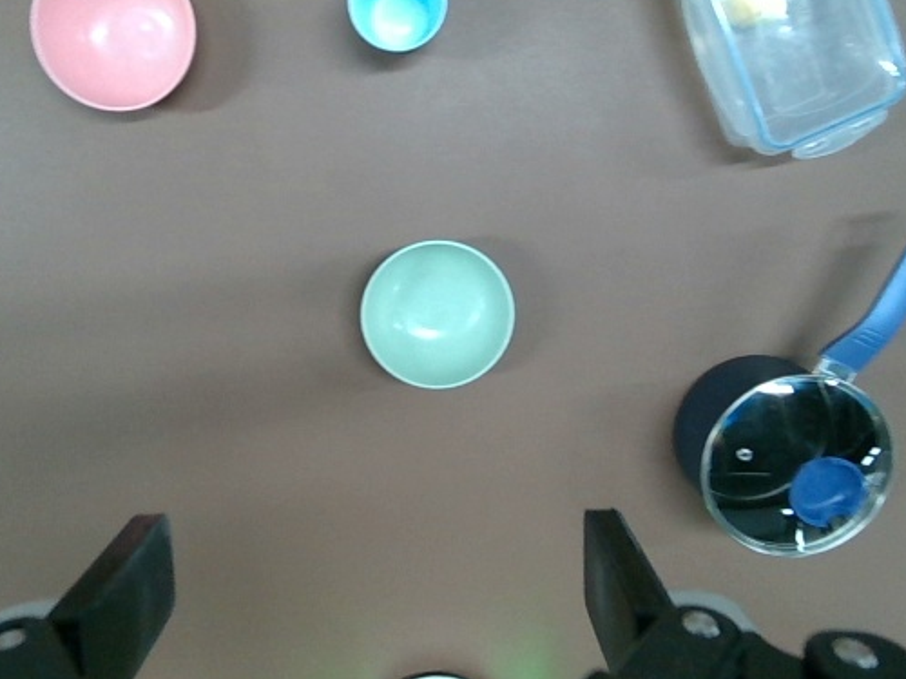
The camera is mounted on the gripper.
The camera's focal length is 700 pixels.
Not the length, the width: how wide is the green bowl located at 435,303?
Around 14.1 cm, I'd say.
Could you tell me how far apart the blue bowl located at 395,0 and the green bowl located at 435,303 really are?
About 27.8 cm, straight-line.
